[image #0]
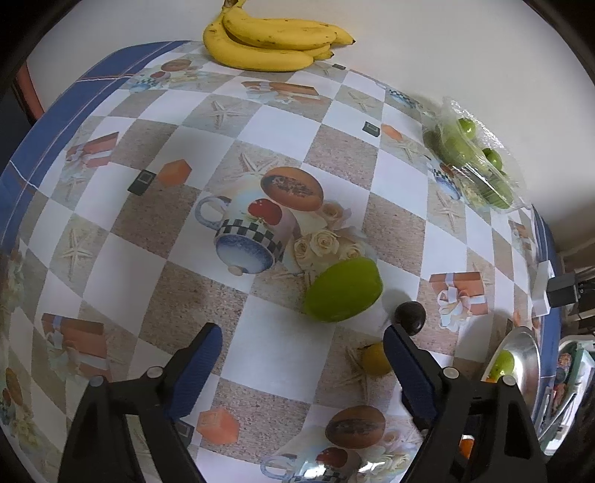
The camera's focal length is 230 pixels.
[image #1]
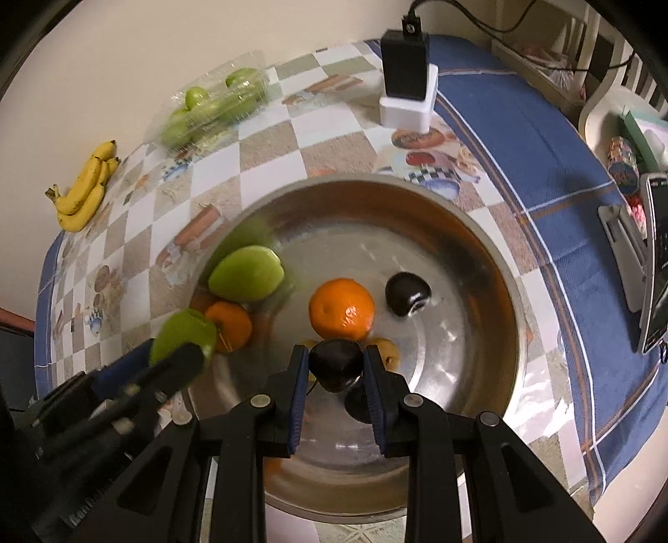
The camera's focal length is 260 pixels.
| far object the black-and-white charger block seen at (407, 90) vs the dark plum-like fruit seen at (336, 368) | The black-and-white charger block |
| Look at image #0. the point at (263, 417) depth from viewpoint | 129 millimetres |
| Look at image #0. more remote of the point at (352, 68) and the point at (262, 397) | The point at (352, 68) |
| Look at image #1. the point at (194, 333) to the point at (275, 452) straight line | 90 millimetres |
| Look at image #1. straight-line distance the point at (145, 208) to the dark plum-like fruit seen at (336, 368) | 326 millimetres |
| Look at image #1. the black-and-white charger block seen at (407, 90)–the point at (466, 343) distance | 213 millimetres |
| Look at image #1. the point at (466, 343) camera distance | 149 millimetres |
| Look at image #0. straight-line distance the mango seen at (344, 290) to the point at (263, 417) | 104 millimetres |
